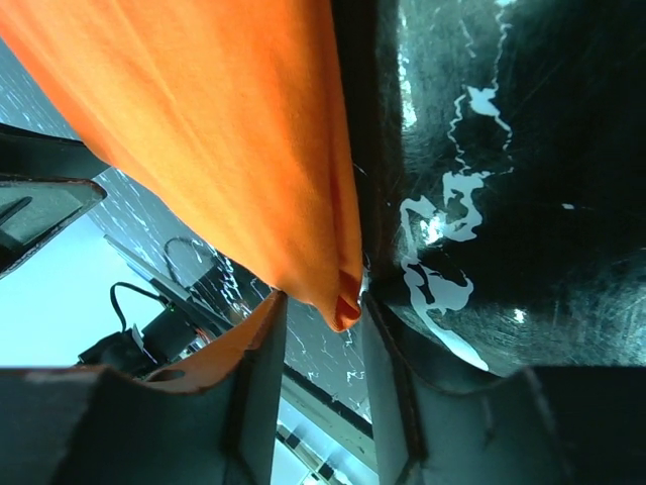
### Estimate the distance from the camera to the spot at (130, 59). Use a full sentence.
Measured from the camera, the spot at (130, 59) is 12.3 centimeters away.

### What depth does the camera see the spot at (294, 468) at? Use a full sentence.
The camera is separated from the spot at (294, 468) by 91.4 centimeters.

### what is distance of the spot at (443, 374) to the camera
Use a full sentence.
The range from the camera to the spot at (443, 374) is 7.2 centimeters.

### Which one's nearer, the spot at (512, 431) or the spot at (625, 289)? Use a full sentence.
Between the spot at (512, 431) and the spot at (625, 289), the one closer to the camera is the spot at (512, 431).

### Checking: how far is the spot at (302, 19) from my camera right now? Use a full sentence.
The spot at (302, 19) lies at roughly 7.1 centimeters from the camera.

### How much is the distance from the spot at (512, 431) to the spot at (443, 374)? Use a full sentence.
In the real scene, the spot at (512, 431) and the spot at (443, 374) are separated by 3.8 centimeters, point to point.

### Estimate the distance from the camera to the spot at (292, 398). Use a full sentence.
The estimated depth of the spot at (292, 398) from the camera is 47.0 centimeters.

